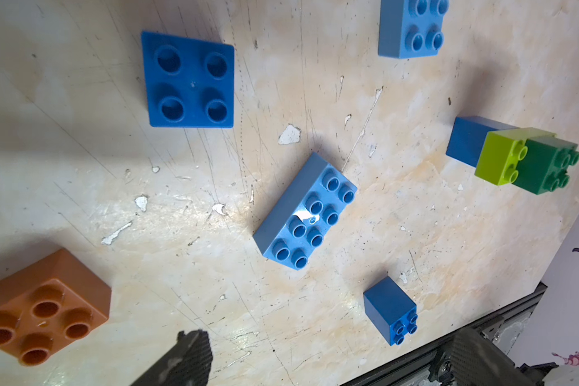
<question>How far is the lime green oblong brick at (503, 152) from where the fingertips are (cm)? Leave out the unit.</question>
<answer>16.8</answer>
<question>how far from the brown square studded brick at (43, 308) are the gripper tips right now
(Unit: cm) Leave out the unit.</question>
<answer>11.5</answer>
<question>How far in the gripper's pointing direction does the blue square studded brick at (187, 65) lie beyond the fingertips (cm)? Leave out the unit.</question>
<answer>5.0</answer>
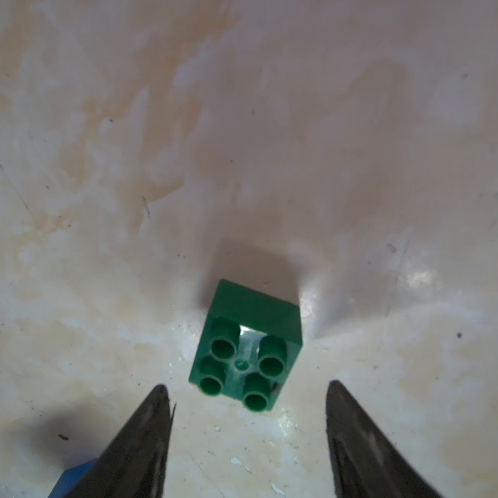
<question>How far is the dark green square lego brick at (251, 338) from where the fingertips are (cm)? Leave out the unit.</question>
<answer>2.1</answer>
